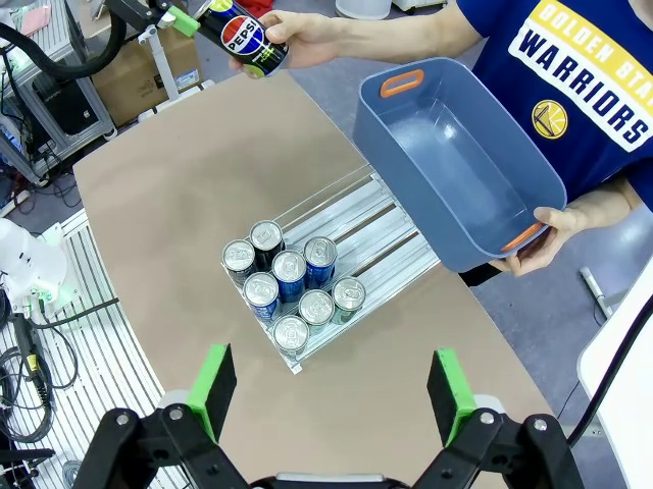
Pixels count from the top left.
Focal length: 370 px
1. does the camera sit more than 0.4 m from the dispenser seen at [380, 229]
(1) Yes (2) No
(1)
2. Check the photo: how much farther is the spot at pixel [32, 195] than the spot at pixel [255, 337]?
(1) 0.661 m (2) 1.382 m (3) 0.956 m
(3)
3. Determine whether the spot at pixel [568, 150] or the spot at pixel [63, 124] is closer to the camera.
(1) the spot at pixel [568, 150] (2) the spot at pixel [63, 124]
(1)
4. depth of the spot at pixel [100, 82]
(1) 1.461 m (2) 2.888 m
(1)
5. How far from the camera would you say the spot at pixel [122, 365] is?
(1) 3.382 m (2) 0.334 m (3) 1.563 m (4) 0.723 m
(4)
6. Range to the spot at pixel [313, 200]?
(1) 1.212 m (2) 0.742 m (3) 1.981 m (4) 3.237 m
(2)
